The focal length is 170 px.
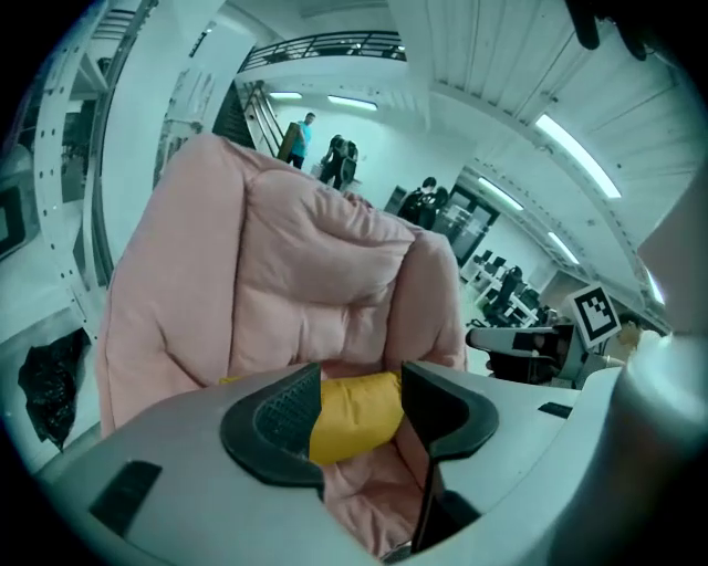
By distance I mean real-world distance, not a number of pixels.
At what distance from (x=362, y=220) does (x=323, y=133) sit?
421.2 centimetres

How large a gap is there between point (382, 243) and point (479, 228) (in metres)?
5.228

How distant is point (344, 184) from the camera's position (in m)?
2.717

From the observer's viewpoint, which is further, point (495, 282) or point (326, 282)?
point (495, 282)

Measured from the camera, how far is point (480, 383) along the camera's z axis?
0.054 metres

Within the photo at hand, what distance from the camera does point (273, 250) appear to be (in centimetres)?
24.7

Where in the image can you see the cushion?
(354, 415)

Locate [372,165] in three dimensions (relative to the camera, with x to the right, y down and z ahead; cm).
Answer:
(27.5, -240.8, 303.9)

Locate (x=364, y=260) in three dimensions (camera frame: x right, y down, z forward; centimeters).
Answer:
(1.1, -4.3, 32.8)

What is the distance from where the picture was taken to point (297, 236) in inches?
10.01

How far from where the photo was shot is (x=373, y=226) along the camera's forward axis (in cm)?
32.0

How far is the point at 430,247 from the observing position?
419 millimetres

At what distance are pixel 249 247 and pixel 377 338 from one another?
1.078 ft

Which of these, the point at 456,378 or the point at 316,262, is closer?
the point at 456,378

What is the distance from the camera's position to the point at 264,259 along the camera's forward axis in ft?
0.809

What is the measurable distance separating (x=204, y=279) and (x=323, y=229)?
197mm

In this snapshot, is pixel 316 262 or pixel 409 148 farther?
pixel 409 148

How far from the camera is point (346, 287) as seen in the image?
0.336m
